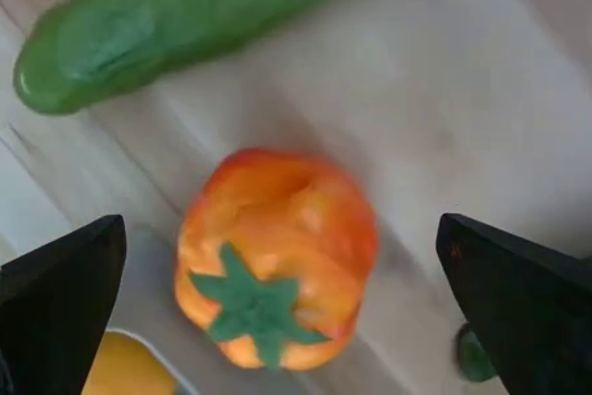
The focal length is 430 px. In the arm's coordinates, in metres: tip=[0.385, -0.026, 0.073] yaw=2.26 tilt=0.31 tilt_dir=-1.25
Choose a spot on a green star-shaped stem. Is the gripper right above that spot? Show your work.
Green star-shaped stem: pixel (258, 307)
Going straight down, the gripper lands at: (296, 207)
Error right in the picture ≈ -0.010 m
Error up in the picture ≈ -0.033 m
Picture right, in the arm's axes = (cos(yaw), sin(yaw)) = (cos(2.26), sin(2.26)) = (-0.636, 0.772)
Picture up, in the arm's axes = (-sin(yaw), cos(yaw)) = (-0.772, -0.636)
Move = error right · picture right + error up · picture up = -0.010 · (-0.636, 0.772) + (-0.033) · (-0.772, -0.636) = (0.032, 0.013) m
New position = tip + move = (0.385, -0.026) + (0.032, 0.013) = (0.417, -0.013) m
Distance to move = √(0.032² + 0.013²) = 0.035 m
Lined up (within 0.02 m)? 0.035 ≥ 0.02, so no
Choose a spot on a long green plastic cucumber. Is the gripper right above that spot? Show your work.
Long green plastic cucumber: pixel (213, 0)
Going straight down, the gripper lands at: (296, 207)
Error right in the picture ≈ -0.031 m
Error up in the picture ≈ 0.063 m
Picture right, in the arm's axes = (cos(yaw), sin(yaw)) = (cos(2.26), sin(2.26)) = (-0.636, 0.772)
Picture up, in the arm's axes = (-sin(yaw), cos(yaw)) = (-0.772, -0.636)
Move = error right · picture right + error up · picture up = -0.031 · (-0.636, 0.772) + 0.063 · (-0.772, -0.636) = (-0.029, -0.064) m
New position = tip + move = (0.385, -0.026) + (-0.029, -0.064) = (0.356, -0.090) m
Distance to move = √((-0.029)² + (-0.064)²) = 0.070 m
Lined up (within 0.02 m)? 0.070 ≥ 0.02, so no
